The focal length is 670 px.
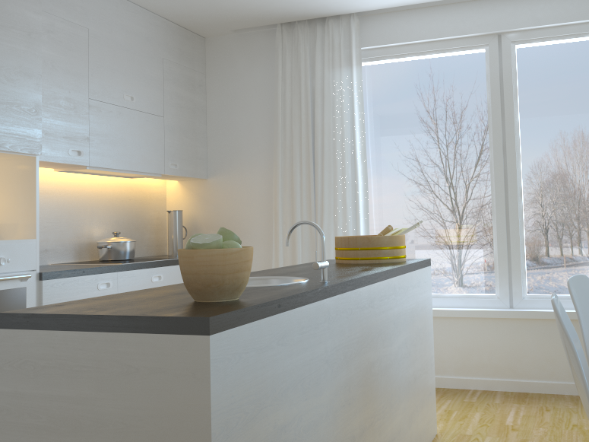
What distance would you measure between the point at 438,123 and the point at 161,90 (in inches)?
79.4

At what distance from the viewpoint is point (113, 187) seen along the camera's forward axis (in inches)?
196

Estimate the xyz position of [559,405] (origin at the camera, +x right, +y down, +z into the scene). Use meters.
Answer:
(1.64, 1.14, 4.15)

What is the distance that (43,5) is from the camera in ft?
12.5

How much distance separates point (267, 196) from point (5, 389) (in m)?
3.60

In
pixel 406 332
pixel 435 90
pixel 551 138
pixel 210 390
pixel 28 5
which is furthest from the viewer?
pixel 435 90

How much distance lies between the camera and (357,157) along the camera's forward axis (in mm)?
4874

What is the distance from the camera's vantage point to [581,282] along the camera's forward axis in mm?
2915

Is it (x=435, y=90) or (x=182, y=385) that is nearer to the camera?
(x=182, y=385)

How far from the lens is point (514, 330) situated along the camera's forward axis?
4515 millimetres

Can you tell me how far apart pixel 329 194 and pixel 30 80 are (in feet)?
7.34

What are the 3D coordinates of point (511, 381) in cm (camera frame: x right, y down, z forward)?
(146, 108, 452)

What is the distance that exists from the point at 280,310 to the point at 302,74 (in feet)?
11.4

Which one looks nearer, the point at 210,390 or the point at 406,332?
the point at 210,390

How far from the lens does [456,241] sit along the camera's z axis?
476cm

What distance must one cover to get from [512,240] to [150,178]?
2.81 meters

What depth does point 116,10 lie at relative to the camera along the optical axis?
4417 millimetres

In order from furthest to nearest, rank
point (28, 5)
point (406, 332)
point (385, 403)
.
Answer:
1. point (28, 5)
2. point (406, 332)
3. point (385, 403)

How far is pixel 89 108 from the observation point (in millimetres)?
4162

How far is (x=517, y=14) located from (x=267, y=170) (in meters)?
2.15

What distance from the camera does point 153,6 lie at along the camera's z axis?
184 inches

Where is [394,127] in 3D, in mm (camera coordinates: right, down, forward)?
(739, -693, 4932)

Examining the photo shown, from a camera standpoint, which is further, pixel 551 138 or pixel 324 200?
pixel 324 200
